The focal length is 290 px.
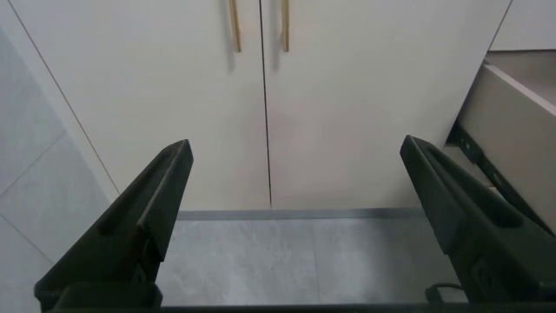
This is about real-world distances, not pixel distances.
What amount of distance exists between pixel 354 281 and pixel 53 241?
2.253ft

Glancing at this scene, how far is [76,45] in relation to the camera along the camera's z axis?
0.472 m

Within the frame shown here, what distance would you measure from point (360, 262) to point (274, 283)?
0.243 m

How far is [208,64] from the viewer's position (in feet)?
1.636

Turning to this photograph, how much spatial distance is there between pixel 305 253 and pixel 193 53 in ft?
1.904

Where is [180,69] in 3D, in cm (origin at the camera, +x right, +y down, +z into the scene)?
(-16.9, -15.9, 50.2)

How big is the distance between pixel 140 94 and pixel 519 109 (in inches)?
26.10

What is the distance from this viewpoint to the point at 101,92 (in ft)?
1.732

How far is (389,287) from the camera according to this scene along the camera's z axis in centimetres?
70.6

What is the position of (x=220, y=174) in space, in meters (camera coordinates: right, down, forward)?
(-0.131, 0.039, 0.677)

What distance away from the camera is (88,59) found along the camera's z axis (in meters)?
0.488

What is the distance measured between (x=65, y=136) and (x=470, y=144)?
84.0 centimetres

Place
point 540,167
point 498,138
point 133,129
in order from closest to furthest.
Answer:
point 540,167, point 498,138, point 133,129

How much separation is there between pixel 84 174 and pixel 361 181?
25.89 inches

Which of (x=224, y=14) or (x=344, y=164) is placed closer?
(x=224, y=14)

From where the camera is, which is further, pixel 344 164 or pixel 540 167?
pixel 344 164

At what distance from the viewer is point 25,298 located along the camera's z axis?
50.8cm

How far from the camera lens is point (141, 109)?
1.815ft

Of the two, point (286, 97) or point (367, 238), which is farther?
point (367, 238)

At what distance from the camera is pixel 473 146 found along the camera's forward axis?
0.556m

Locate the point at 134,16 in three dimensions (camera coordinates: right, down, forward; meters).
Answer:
(-0.223, -0.224, 0.444)

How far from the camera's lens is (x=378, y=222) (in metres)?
0.855

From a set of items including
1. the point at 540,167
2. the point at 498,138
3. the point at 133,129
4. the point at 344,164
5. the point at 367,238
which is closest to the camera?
the point at 540,167
